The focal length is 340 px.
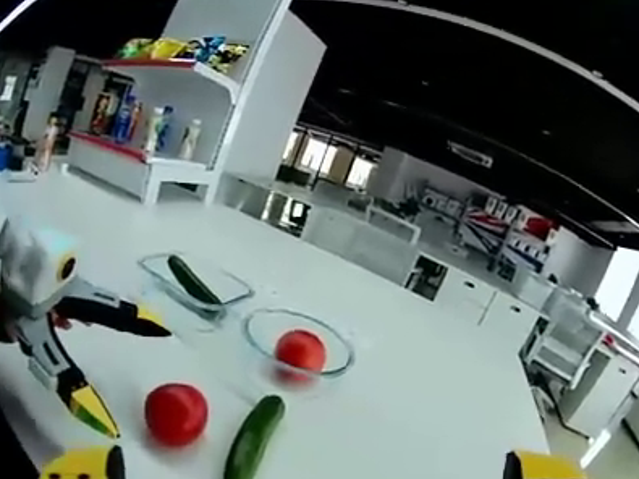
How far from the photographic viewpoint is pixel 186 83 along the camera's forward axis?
1.256 meters

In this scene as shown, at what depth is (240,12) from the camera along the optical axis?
1.300m

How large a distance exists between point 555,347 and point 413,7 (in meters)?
2.961

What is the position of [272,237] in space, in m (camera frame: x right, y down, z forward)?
(-0.171, -0.010, 1.246)

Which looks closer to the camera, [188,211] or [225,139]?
[188,211]

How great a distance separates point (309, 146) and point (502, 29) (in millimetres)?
4817

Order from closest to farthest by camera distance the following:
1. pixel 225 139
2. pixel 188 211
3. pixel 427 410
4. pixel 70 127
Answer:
1. pixel 427 410
2. pixel 188 211
3. pixel 225 139
4. pixel 70 127

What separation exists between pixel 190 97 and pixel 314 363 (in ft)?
4.401

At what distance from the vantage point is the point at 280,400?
37.2 centimetres

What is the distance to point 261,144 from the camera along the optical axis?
11.127ft

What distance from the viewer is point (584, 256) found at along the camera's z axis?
18.378 feet

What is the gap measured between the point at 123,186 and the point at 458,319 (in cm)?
132.3

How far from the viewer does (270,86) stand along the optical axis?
10.203ft

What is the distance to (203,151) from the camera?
1.364 m

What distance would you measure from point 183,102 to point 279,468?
58.55 inches

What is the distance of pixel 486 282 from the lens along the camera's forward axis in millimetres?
2241

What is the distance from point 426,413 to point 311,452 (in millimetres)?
243

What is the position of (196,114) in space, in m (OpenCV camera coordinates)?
(-0.526, -0.563, 1.356)

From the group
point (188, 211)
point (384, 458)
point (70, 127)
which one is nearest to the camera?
point (384, 458)

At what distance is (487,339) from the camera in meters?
0.997

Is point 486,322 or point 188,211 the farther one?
point 486,322

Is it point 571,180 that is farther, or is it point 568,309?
point 571,180

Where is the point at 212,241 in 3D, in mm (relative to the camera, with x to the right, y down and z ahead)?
(-308, 2, 957)
